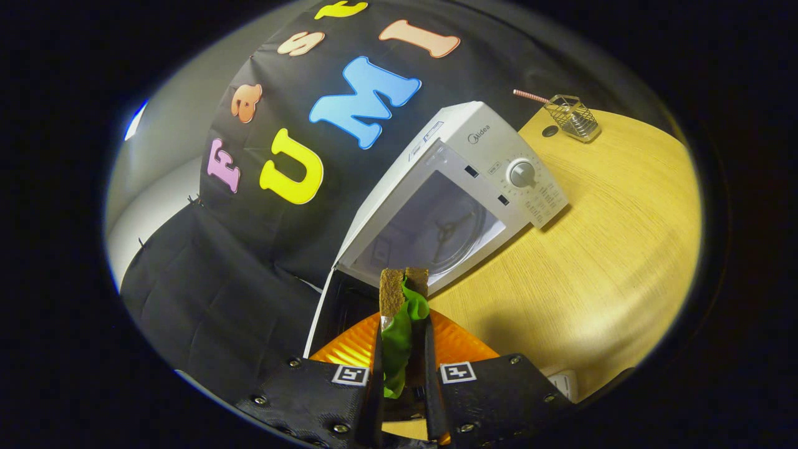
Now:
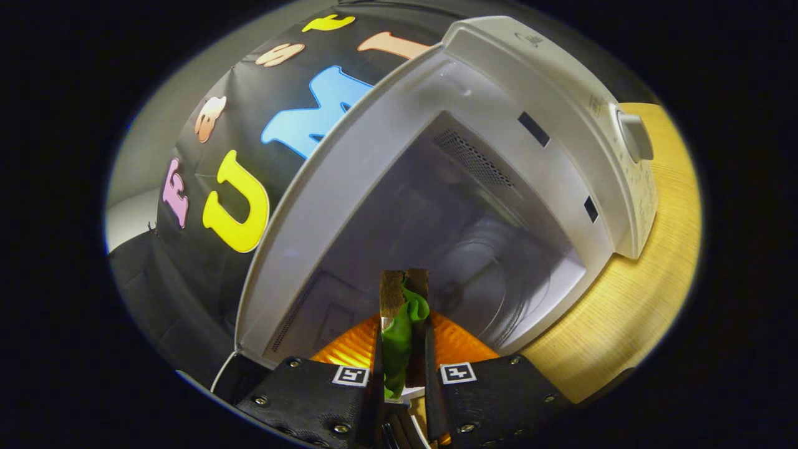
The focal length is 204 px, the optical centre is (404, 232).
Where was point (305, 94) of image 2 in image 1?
[340, 82]
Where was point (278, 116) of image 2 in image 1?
[321, 101]
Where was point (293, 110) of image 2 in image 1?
[333, 96]
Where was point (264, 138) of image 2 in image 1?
[312, 119]
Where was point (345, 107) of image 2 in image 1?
[379, 95]
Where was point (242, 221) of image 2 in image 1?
[299, 180]
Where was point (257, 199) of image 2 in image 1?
[312, 164]
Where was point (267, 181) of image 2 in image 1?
[319, 151]
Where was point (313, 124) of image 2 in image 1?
[353, 107]
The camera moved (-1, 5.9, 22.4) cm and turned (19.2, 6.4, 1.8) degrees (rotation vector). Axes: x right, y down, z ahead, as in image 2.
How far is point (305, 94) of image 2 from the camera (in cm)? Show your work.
Same point in image 1: (340, 82)
Lens distortion: too large to triangulate
Depth by eye ≈ 39.8 cm
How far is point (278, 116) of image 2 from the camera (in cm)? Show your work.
Same point in image 1: (321, 101)
Lens distortion: too large to triangulate
Depth by eye ≈ 41.1 cm
